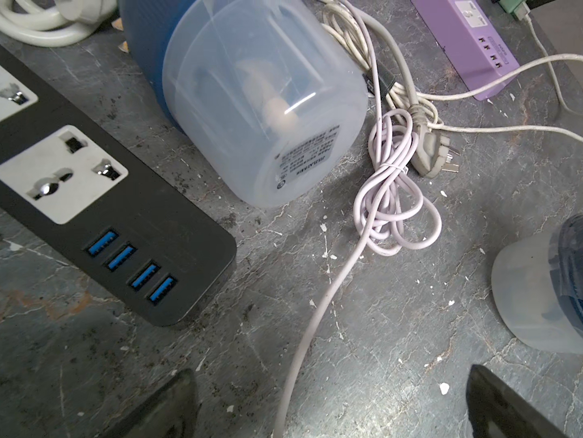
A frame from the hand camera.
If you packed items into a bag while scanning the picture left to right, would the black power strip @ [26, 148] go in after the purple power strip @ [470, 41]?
No

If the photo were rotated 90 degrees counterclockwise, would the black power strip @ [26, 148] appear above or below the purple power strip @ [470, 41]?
Below

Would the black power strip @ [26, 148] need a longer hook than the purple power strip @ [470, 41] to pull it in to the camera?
No

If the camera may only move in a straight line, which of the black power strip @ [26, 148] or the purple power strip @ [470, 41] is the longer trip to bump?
The purple power strip

